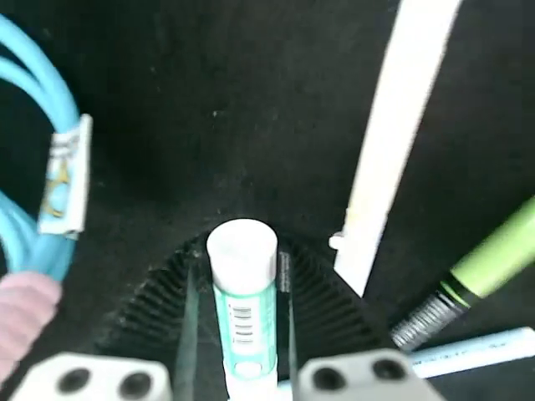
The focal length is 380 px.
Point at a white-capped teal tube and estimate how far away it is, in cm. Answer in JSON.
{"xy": [242, 246], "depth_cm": 11.8}
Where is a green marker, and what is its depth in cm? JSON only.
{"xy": [506, 252], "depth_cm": 12.5}
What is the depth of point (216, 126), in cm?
12.0
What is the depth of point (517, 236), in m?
0.124
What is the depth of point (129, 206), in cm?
13.6
